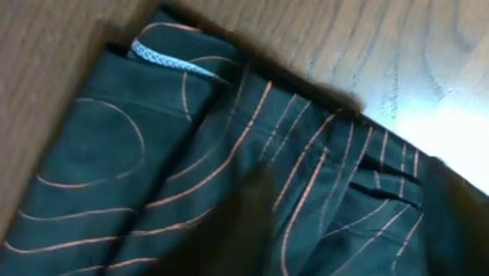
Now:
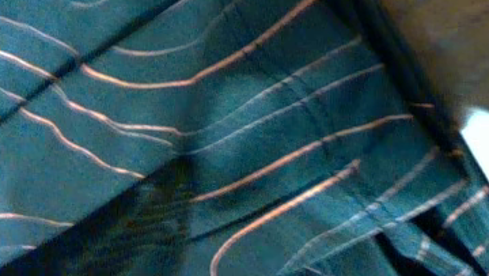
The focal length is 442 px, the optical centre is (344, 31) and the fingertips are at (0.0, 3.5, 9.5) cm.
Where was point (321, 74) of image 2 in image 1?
[288, 118]
